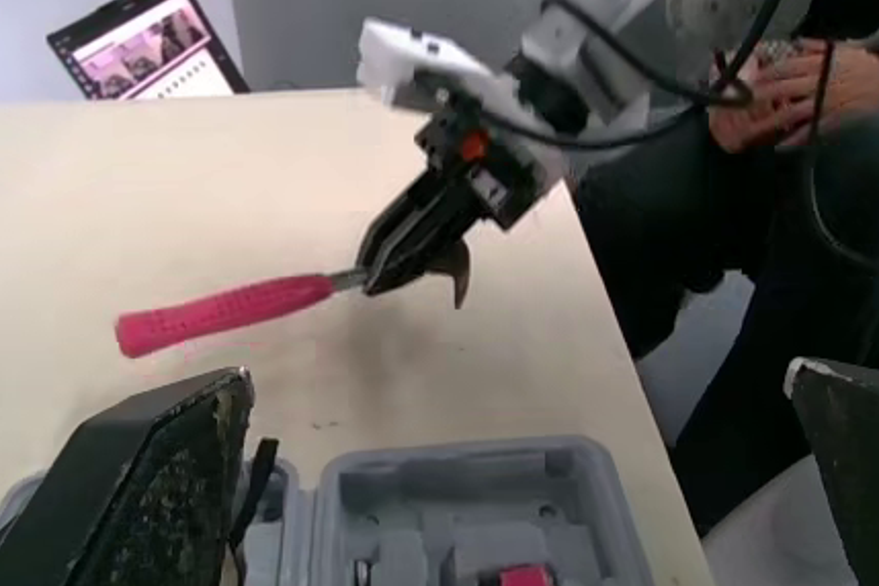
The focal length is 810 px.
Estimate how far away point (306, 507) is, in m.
0.315
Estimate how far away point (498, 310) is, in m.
0.434
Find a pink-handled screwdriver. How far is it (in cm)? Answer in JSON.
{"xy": [148, 330], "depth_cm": 36.8}
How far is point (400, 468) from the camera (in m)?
0.328
